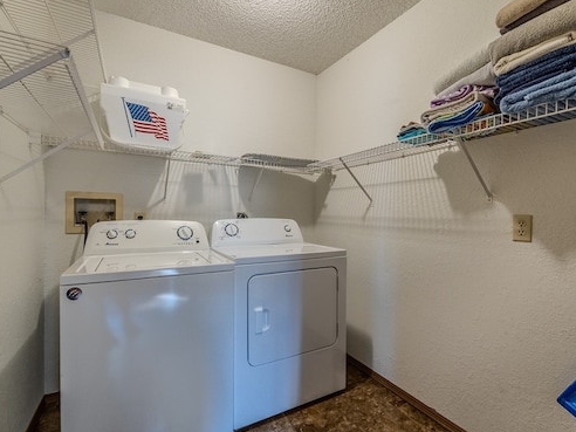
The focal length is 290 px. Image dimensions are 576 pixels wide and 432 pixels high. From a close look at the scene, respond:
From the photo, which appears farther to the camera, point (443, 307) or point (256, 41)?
point (256, 41)

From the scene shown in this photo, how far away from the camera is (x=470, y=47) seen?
147 cm

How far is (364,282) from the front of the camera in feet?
6.89

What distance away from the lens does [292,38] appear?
2.12 m

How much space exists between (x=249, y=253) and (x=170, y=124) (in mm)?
890

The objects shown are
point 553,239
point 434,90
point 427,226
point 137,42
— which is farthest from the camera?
point 137,42

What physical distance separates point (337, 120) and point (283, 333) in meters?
1.74

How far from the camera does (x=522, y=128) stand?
1.22 metres

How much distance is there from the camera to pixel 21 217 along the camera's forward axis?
1398mm

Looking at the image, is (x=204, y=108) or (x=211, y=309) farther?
(x=204, y=108)

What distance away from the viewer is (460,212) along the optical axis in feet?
4.89

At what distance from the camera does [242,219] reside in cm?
206

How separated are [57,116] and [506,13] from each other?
2245mm

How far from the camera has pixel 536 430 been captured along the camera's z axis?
1169 millimetres

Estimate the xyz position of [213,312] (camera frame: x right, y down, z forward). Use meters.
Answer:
(-0.35, 0.46, 1.38)

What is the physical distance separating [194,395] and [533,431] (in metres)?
1.46

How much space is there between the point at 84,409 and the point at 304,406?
3.70 feet

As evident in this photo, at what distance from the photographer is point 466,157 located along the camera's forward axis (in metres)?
1.41

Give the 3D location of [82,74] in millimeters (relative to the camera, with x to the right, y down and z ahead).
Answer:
(-1288, -889, 1840)

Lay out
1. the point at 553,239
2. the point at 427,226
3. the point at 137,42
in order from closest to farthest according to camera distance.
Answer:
the point at 553,239 → the point at 427,226 → the point at 137,42

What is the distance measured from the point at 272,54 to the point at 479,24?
147 centimetres

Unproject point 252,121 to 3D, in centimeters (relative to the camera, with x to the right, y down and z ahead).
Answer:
(-29, -79, 240)

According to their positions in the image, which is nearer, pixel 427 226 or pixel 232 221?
pixel 427 226
